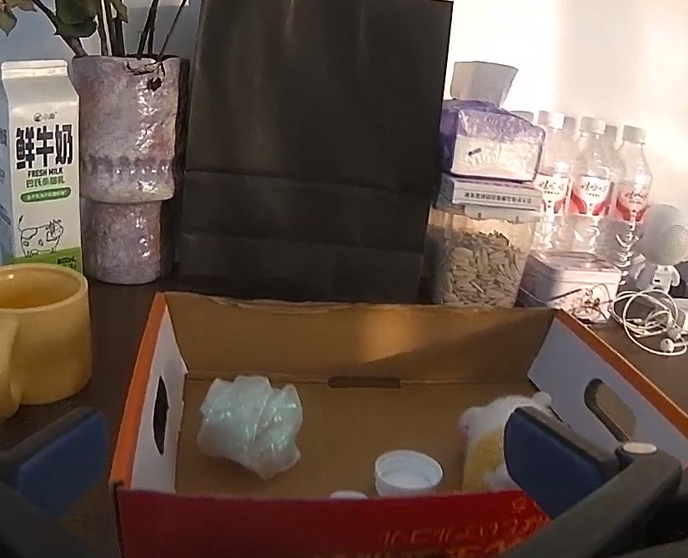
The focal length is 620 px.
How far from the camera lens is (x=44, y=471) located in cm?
10.1

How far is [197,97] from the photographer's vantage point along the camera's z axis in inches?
22.84

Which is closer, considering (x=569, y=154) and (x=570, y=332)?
(x=570, y=332)

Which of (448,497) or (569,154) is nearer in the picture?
(448,497)

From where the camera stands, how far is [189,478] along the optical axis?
355mm

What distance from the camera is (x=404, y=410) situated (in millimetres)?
466

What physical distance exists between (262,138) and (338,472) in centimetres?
35.0

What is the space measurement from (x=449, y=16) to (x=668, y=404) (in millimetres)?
409

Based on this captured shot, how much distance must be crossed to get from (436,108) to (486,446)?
36.7 centimetres

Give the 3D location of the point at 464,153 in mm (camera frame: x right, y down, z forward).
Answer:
(118, -122, 595)

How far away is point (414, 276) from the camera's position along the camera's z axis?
65.3 centimetres

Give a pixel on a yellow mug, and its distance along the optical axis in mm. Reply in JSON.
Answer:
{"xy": [32, 332], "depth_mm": 377}

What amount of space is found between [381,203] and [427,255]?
0.297ft

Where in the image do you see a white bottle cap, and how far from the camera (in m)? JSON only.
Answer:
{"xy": [407, 470], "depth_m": 0.367}

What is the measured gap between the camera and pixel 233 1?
1.836 feet

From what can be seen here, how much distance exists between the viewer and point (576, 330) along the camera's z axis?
0.48 metres

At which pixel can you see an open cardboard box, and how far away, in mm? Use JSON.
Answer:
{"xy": [328, 528], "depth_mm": 266}

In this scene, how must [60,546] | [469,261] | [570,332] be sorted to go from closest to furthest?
1. [60,546]
2. [570,332]
3. [469,261]

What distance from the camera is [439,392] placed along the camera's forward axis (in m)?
0.49

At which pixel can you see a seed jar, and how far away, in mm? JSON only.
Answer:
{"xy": [482, 257], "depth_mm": 654}

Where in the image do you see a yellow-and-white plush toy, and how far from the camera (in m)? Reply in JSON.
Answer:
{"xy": [486, 436], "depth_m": 0.349}

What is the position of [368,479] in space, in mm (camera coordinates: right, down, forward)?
(16, 127, 381)
